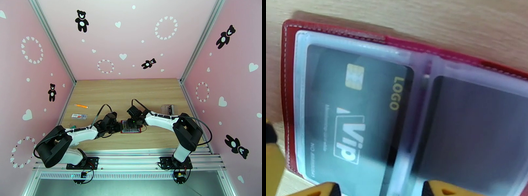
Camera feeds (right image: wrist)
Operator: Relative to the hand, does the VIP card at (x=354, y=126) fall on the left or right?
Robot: Left, as far as I can tell.
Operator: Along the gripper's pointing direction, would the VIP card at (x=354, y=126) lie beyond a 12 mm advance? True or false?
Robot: True
